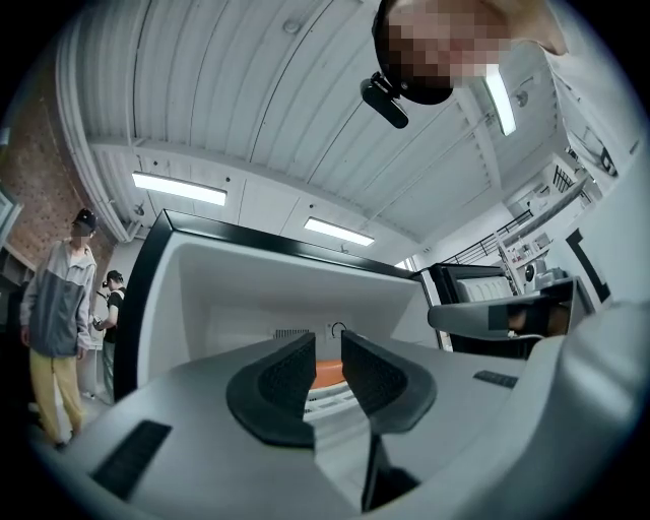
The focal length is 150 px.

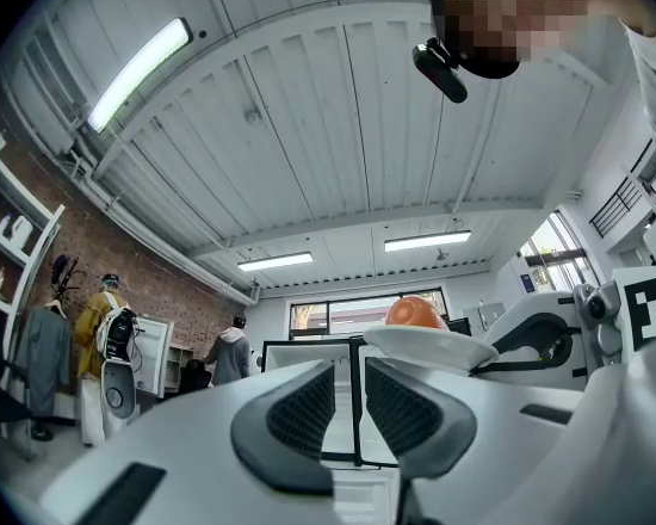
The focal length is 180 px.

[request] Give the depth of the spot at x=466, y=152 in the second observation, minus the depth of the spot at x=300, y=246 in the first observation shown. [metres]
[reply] 1.23 m.
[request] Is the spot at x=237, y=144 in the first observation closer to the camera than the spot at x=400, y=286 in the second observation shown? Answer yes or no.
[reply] Yes.
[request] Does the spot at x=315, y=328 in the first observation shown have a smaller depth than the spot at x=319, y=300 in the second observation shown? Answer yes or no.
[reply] Yes.
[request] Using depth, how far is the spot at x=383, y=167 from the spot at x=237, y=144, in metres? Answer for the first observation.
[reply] 1.68 m.
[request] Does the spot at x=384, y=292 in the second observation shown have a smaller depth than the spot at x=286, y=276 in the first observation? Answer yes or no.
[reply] No.
